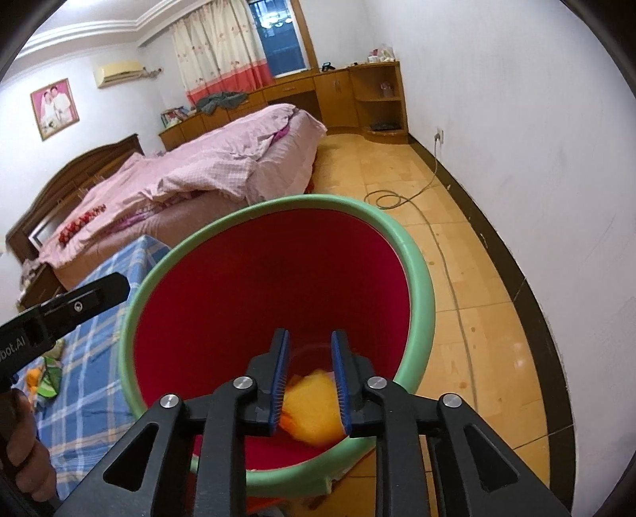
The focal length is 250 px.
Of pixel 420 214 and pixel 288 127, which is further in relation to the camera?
pixel 288 127

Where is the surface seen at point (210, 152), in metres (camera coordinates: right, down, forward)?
(-0.368, -0.432, 0.757)

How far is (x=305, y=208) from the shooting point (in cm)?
22.7

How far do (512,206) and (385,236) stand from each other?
0.81 metres

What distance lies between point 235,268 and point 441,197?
1.32 meters

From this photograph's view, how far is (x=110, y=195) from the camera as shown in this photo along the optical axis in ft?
4.84

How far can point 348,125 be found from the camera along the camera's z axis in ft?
7.86

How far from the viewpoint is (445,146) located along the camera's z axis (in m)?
1.12

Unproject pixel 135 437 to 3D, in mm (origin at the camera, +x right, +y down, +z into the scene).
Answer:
(-51, 47, 44)

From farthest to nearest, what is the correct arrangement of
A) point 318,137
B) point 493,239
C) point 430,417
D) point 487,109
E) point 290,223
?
point 318,137, point 493,239, point 487,109, point 290,223, point 430,417

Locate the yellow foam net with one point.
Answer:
[314, 410]

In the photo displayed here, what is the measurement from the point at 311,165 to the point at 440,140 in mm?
864

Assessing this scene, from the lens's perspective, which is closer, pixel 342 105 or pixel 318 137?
pixel 318 137

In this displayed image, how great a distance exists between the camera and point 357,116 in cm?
214.4

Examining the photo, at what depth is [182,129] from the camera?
8.605 feet

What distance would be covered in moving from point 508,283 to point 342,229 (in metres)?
0.84

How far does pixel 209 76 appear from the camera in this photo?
2336 mm

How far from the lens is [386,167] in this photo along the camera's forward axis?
1634 mm
